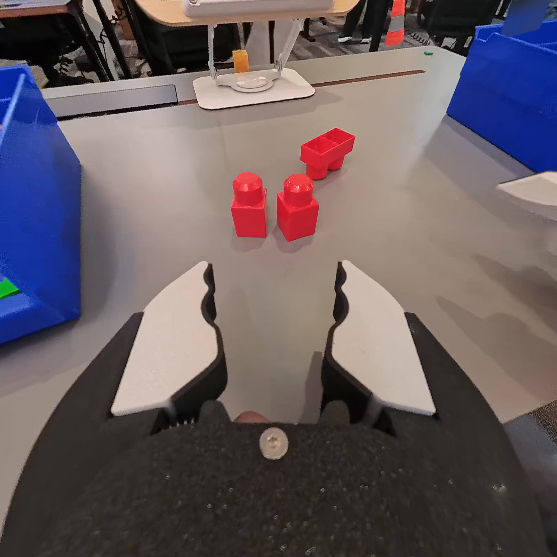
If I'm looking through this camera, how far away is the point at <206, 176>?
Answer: In camera coordinates, the point at <206, 176> has a depth of 31.1 centimetres.
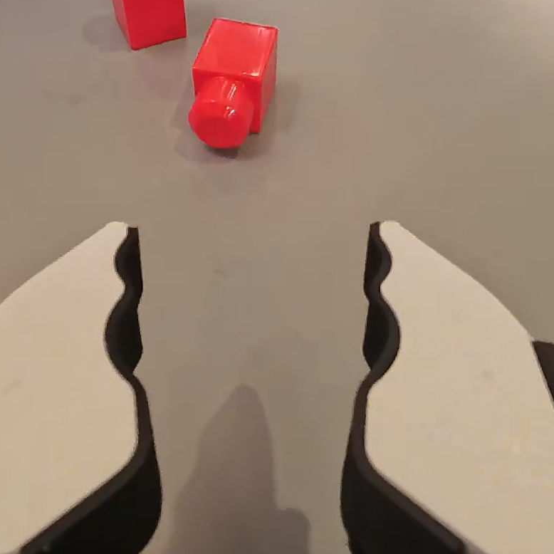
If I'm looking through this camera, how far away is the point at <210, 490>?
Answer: In camera coordinates, the point at <210, 490> has a depth of 18.4 centimetres.
